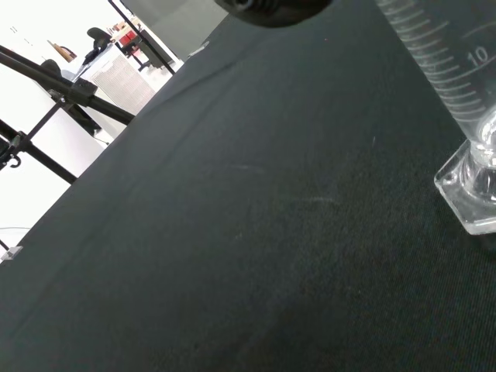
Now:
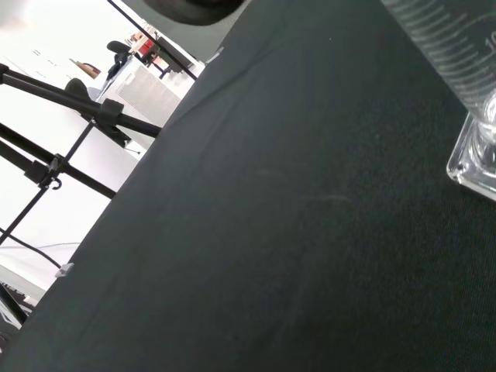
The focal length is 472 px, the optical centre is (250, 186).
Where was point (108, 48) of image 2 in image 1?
[88, 34]
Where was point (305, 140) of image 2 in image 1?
[292, 137]
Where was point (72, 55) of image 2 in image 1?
[50, 37]
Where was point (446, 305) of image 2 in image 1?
[453, 331]
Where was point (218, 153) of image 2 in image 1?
[193, 144]
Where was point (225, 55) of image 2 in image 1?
[211, 49]
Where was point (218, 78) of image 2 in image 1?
[200, 70]
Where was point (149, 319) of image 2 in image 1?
[97, 315]
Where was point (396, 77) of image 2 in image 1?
[398, 80]
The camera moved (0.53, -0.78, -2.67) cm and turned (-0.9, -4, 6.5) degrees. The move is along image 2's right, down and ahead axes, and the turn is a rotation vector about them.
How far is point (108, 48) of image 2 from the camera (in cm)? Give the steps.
Match in image 1: (88, 34)
Lens distortion: small
Without the rotation = (88, 34) rotated by (0.9, 4, -6.5) degrees = (107, 46)
Disparity in y = 46 - 48 = -2 px, too small to triangulate
Depth by eye: about 586.5 cm
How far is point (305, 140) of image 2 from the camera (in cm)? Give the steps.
Match in image 1: (292, 137)
Lens distortion: small
Without the rotation = (292, 137) rotated by (0.9, 4, -6.5) degrees = (319, 123)
Disparity in y = 123 - 140 = -17 px
Pixels from centre = 123 - 186 = -63 px
Depth = (focal length * move down - pixels from centre * move ahead) / disparity = (472 * (-0.78) - (-63) * (-2.67)) / (-17) = (-368.16 - 168.21) / (-17) = -536.37 / (-17) = 31.6 cm
